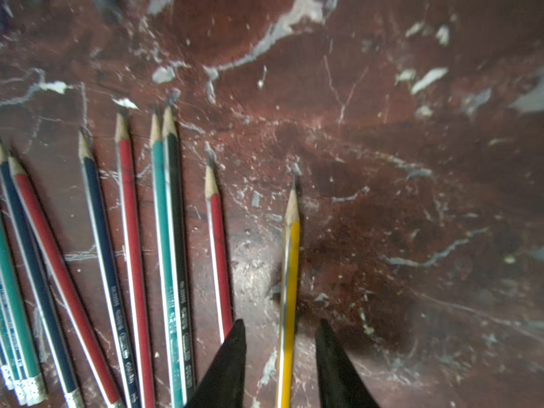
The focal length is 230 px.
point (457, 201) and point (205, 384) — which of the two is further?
point (457, 201)

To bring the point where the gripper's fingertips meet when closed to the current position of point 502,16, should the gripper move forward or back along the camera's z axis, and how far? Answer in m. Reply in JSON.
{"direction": "back", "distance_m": 0.021}

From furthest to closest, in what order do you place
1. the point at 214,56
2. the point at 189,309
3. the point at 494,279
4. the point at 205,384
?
the point at 189,309, the point at 214,56, the point at 494,279, the point at 205,384

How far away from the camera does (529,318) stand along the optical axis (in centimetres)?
8.4

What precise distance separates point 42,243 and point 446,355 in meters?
0.23

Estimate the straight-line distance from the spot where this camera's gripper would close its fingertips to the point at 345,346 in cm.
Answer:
3.5

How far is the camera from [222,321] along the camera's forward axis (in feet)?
0.39

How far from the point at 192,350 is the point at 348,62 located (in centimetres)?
15.8

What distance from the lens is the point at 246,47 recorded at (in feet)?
0.34

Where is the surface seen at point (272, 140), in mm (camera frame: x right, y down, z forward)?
(0, -27, 104)

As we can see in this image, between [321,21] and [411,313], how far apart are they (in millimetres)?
119

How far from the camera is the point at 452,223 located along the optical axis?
0.09 metres

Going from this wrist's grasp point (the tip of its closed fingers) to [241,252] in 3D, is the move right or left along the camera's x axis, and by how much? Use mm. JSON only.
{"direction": "left", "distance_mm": 19}

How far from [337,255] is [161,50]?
12.5 centimetres

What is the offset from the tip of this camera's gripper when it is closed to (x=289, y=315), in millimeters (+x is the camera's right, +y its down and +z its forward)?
(5, 0, 15)

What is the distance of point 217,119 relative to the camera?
4.36 inches

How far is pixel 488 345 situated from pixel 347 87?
4.39 inches

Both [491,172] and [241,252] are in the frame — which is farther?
[241,252]

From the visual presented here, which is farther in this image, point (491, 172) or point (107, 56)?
point (107, 56)

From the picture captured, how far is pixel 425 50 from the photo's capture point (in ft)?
0.27

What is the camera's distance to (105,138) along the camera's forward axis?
0.435ft

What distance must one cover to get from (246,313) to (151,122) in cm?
10.6

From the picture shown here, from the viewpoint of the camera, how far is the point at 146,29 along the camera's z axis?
0.380ft

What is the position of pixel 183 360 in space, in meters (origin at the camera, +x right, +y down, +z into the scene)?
(-0.049, 0.081, 0.130)

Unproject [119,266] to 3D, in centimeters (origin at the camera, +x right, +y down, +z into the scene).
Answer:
(-9.3, 3.5, 14.3)

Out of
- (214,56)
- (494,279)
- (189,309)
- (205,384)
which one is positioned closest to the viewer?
(205,384)

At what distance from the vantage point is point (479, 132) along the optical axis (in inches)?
3.18
